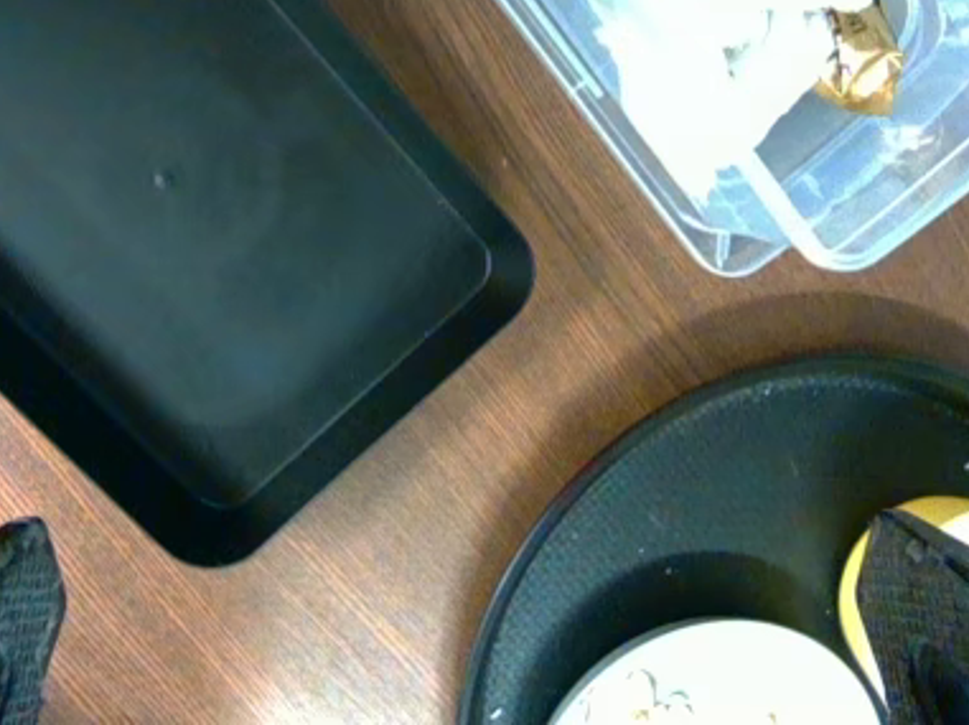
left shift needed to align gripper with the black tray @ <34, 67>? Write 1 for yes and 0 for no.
1
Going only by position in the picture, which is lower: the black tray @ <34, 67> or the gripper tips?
the gripper tips
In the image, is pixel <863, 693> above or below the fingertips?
below
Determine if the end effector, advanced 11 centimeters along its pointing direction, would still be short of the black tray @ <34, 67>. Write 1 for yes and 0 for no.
1
